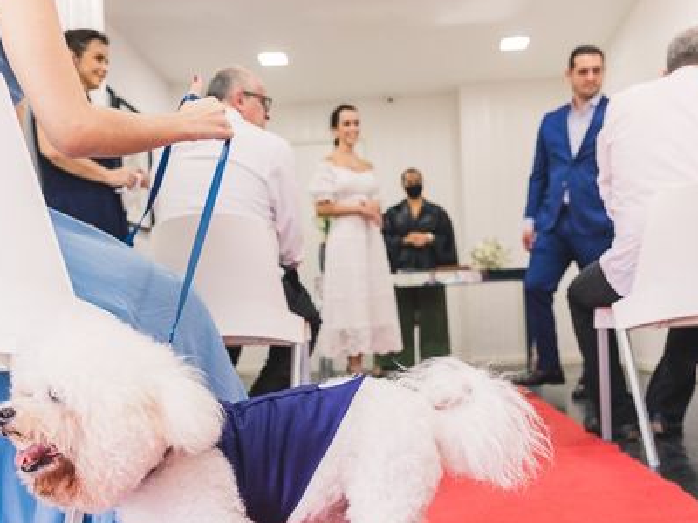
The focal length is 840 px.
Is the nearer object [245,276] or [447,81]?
[245,276]

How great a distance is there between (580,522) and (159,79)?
7.06m

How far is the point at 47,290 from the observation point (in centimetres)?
135

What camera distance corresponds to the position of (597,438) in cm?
319

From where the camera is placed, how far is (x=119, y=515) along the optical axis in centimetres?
130

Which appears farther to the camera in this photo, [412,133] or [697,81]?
[412,133]

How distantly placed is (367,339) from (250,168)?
1994 mm

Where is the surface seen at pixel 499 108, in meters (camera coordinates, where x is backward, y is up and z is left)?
(-8.93, 1.59, -1.57)

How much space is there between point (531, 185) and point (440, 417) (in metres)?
3.48

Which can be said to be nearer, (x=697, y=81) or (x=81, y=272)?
(x=81, y=272)

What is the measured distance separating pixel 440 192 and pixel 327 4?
10.1ft

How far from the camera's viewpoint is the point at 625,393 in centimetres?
328

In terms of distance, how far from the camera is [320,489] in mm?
1331

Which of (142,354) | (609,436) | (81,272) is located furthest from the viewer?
(609,436)

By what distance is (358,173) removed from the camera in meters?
5.03

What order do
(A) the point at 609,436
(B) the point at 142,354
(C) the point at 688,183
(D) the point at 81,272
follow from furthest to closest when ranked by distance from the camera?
(A) the point at 609,436 > (C) the point at 688,183 > (D) the point at 81,272 > (B) the point at 142,354

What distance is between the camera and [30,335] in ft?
4.06

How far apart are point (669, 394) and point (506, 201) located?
569 cm

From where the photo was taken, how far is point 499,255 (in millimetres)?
6359

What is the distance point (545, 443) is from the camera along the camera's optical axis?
4.74 feet

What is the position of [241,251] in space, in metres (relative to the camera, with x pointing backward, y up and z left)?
(-2.53, 0.03, 0.32)

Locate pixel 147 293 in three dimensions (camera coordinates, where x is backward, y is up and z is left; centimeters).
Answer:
(-171, -7, 41)

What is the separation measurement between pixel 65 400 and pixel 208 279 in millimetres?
1406
